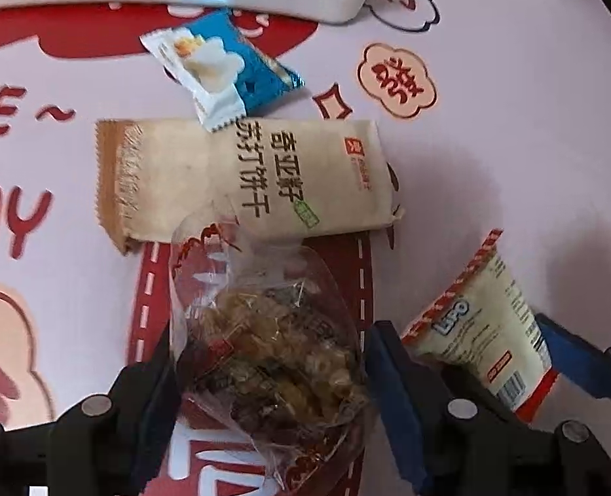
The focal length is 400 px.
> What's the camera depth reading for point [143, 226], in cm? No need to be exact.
Measured from the camera, point [143, 226] is 14 centimeters away.
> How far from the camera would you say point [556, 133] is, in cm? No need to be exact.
From the viewpoint of this photo, point [556, 133] is 24 centimeters away.
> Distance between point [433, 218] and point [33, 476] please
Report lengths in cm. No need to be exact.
Straight-line distance, point [433, 218] to point [33, 476]: 18 centimeters.
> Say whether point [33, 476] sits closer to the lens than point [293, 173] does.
yes
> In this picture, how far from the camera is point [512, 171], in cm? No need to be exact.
As far as I can tell, point [512, 171] is 21 centimeters from the camera.
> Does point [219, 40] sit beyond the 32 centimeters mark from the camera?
no
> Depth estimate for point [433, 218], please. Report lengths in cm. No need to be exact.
The distance from the camera to point [433, 218] comes out to 19 centimeters.
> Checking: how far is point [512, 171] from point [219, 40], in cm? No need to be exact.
distance from point [512, 171] to point [219, 40] is roughly 18 centimeters
